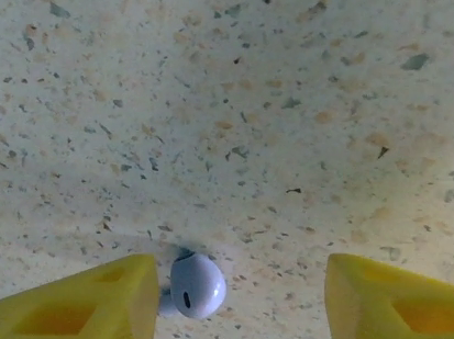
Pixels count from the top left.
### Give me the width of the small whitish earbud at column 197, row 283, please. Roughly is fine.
Approximately 15 mm.

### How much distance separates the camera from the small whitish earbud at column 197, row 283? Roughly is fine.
It's about 110 mm away.

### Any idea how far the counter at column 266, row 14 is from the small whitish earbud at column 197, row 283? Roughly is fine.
approx 72 mm

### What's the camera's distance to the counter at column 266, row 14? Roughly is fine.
It's 76 mm away.

